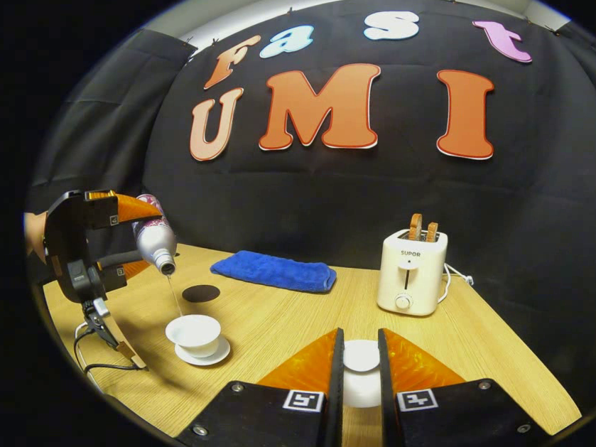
distance from camera to pixel x=283, y=173 - 0.641 metres
pixel of the coaster - x=200, y=293
pixel of the white saucer - x=206, y=361
table position in the image - x=491, y=354
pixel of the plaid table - not in frame
